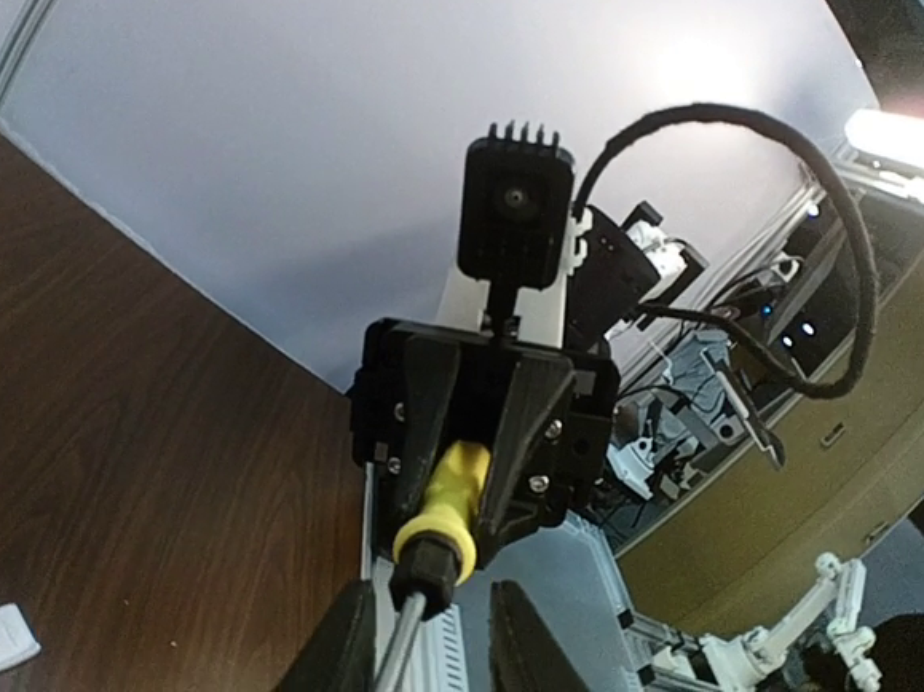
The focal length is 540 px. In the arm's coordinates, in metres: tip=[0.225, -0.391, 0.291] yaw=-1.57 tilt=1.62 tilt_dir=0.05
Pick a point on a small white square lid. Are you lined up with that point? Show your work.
Small white square lid: at (10, 640)
Spot straight below the gripper: (426, 608)
Error right in the picture ≈ -0.085 m
Error up in the picture ≈ 0.060 m, after correcting for the viewing angle (in raw pixels, the point is below the landing spot)
Picture right, in the arm's axes = (cos(yaw), sin(yaw)) = (cos(-1.57), sin(-1.57)) = (0.001, -1.000)
Picture up, in the arm's axes = (-sin(yaw), cos(yaw)) = (1.000, 0.001)
Move = error right * picture right + error up * picture up = -0.085 * (0.001, -1.000) + 0.060 * (1.000, 0.001) = (0.060, 0.085) m
New position = tip + move = (0.225, -0.391) + (0.060, 0.085) = (0.285, -0.306) m
Distance to move = sqrt(0.060^2 + 0.085^2) = 0.104 m
Lined up (within 0.02 m)? 0.104 >= 0.02, so no
